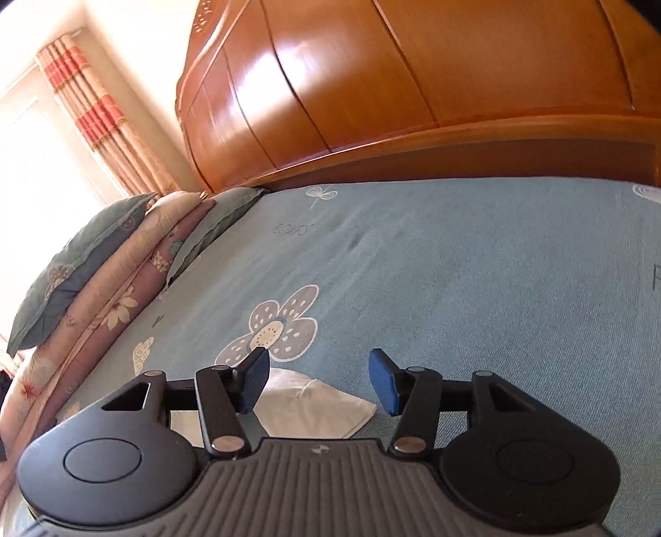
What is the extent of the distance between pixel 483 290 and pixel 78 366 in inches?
41.59

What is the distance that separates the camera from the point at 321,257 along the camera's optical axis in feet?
1.307

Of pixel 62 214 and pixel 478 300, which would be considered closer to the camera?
pixel 478 300

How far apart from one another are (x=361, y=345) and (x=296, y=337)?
0.081 meters

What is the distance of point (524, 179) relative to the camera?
269mm

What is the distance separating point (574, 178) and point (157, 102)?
7.297 feet

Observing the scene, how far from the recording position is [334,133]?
0.497m

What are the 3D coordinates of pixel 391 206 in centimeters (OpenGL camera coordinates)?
(9.3, 10.2, -39.1)

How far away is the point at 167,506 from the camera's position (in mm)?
38

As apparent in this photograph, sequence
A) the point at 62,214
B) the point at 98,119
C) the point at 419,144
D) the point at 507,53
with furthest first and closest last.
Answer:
the point at 62,214, the point at 98,119, the point at 419,144, the point at 507,53

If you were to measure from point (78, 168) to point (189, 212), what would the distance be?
1.857m

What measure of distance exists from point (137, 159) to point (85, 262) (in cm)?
153.0

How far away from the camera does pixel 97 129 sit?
63.36 inches

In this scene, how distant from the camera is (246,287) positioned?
47.3cm

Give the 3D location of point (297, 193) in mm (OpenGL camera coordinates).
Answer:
(-55, 208, -685)

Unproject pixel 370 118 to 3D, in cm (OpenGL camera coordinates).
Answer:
(7.4, 24.8, -41.1)

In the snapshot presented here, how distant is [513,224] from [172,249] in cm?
89.0

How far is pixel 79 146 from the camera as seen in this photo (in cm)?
165.1

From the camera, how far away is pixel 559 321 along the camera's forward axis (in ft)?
0.500

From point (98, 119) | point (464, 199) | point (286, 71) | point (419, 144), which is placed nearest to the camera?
point (464, 199)

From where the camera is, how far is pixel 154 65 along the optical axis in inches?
46.20

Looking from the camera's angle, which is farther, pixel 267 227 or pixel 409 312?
pixel 267 227

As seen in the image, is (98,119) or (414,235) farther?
(98,119)
